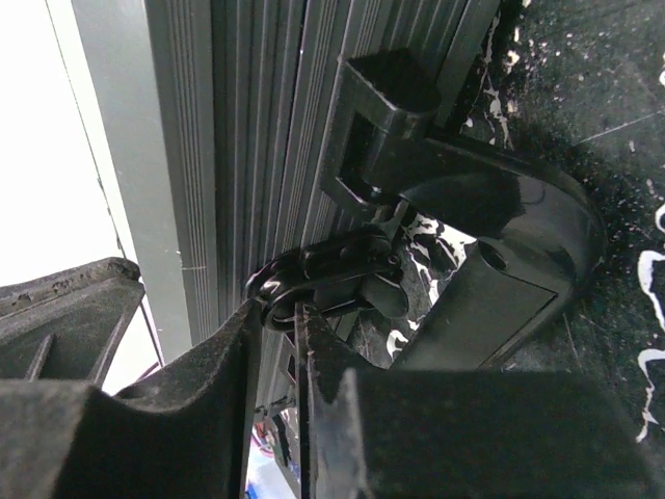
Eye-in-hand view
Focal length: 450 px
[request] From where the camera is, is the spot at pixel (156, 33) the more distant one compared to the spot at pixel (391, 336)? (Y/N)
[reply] N.
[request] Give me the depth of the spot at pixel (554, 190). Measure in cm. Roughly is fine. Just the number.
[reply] 10
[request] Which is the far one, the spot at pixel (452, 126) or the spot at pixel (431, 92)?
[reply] spot at pixel (452, 126)
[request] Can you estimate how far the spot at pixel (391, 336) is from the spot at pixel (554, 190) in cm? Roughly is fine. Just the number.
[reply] 13
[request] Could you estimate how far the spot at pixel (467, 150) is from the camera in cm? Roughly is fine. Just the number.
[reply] 10
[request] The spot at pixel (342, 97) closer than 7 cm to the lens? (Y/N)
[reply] N.
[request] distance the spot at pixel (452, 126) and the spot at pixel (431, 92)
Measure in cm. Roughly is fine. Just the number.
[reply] 5
